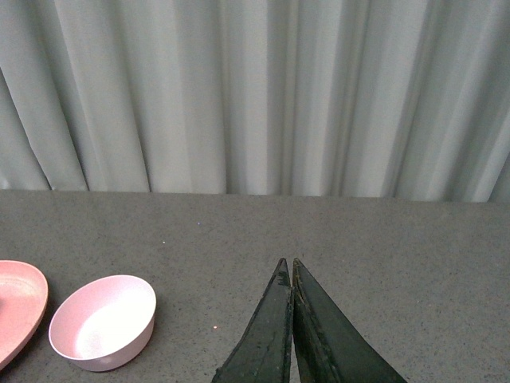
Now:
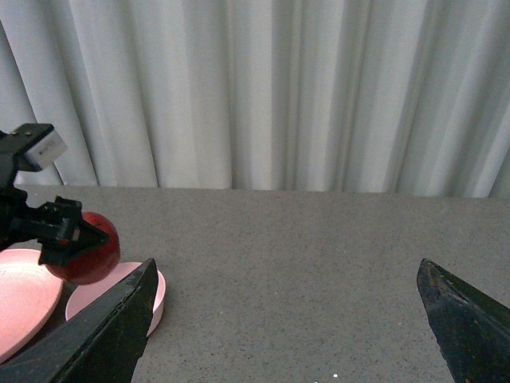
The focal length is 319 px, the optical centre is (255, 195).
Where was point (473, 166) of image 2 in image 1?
[473, 170]
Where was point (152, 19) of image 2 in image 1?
[142, 18]
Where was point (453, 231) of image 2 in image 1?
[454, 238]
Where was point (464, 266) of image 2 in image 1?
[465, 275]
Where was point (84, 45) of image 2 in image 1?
[70, 44]
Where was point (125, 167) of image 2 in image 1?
[115, 171]
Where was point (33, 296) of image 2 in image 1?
[15, 311]
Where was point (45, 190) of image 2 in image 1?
[32, 195]
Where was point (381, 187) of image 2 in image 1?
[379, 192]
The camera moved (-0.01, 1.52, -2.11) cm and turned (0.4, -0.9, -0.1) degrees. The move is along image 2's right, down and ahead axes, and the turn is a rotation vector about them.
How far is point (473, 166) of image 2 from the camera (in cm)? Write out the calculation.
Same point in image 1: (473, 170)
Lens distortion: small
With the camera's turn undone = (473, 170) rotated by (-0.4, 0.9, 0.1) degrees = (480, 172)
Parallax in x = 480 − 473 = 7 px, too small to triangulate
Depth by eye ≈ 69.9 cm
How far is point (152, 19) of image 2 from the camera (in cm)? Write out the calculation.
Same point in image 1: (142, 18)
Lens distortion: small
With the camera's turn undone = (142, 18) rotated by (-0.4, 0.9, 0.1) degrees = (148, 22)
Parallax in x = 148 − 152 = -4 px, too small to triangulate
Depth by eye ≈ 56.8 cm
